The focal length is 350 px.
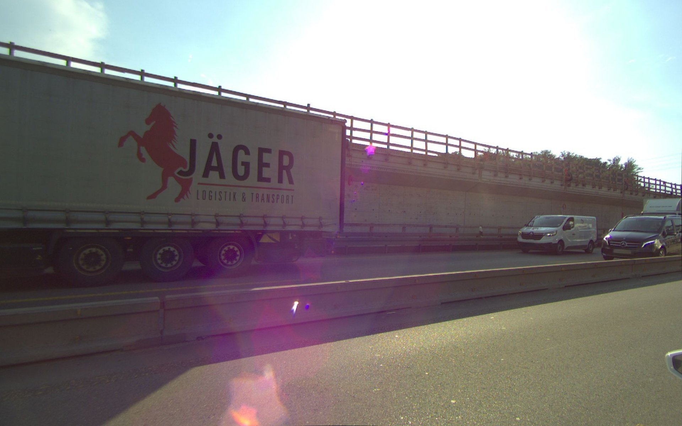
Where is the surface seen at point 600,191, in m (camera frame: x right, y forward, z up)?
(22.47, 30.52, 2.01)

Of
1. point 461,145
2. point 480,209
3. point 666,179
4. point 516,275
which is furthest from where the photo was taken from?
point 666,179

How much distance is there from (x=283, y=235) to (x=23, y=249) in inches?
199

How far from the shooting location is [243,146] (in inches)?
322

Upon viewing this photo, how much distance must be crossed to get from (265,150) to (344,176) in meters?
2.29

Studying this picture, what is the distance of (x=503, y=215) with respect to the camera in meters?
25.0

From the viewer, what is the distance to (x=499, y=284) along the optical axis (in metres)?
7.14

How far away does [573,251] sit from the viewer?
56.8ft

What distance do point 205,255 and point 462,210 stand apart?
1753 centimetres

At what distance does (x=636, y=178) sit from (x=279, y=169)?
129ft

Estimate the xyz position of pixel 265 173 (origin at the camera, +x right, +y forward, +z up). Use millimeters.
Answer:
(-1892, 8417, 984)

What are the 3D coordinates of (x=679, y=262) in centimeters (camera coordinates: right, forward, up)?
(1162, 1211, -157)

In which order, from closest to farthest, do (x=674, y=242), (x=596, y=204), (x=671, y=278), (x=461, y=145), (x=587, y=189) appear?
(x=671, y=278), (x=674, y=242), (x=461, y=145), (x=587, y=189), (x=596, y=204)

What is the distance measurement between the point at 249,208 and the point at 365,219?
11.1m

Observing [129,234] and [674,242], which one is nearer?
[129,234]

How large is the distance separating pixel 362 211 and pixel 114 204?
1316 cm

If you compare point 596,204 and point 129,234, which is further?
point 596,204

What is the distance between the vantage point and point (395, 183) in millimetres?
19939

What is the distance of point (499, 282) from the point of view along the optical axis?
713 cm

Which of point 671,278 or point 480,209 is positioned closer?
point 671,278

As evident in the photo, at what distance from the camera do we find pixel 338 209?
373 inches

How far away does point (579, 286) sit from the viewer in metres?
7.93

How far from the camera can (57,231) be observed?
6.89 m
